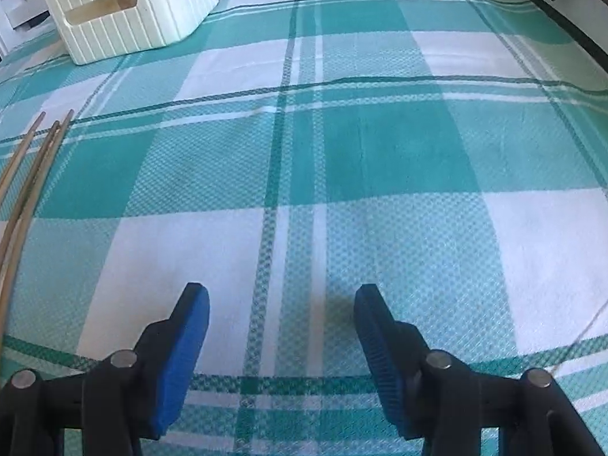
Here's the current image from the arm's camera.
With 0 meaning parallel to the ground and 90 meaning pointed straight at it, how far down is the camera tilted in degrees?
55

